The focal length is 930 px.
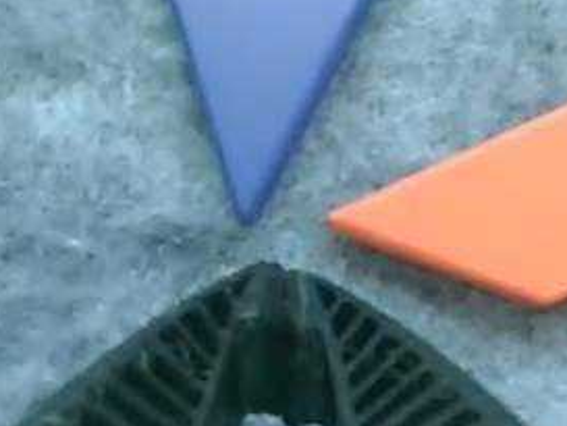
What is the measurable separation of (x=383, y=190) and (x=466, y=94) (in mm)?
22

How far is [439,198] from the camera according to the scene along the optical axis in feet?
0.442

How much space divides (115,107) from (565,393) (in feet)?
0.267

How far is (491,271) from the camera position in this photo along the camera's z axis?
0.132m

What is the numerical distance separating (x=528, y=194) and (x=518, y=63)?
0.023 meters

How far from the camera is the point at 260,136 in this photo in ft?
0.455

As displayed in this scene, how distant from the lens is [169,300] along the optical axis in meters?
0.145

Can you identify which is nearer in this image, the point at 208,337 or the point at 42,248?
the point at 208,337

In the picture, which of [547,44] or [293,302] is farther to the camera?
[547,44]

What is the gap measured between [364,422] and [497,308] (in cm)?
4.7

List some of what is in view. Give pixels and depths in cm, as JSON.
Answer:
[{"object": "loose blue triangle", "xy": [260, 21], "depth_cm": 14.1}]

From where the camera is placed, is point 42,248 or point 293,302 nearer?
point 293,302

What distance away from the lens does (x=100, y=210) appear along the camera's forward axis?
0.485 feet

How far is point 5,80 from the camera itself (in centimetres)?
15.2

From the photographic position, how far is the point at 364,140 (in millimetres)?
145

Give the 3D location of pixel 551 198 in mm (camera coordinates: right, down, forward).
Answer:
(39, -2, 133)

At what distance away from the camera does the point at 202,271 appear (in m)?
0.145

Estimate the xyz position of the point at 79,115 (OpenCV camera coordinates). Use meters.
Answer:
(-0.032, -0.016, 0.150)
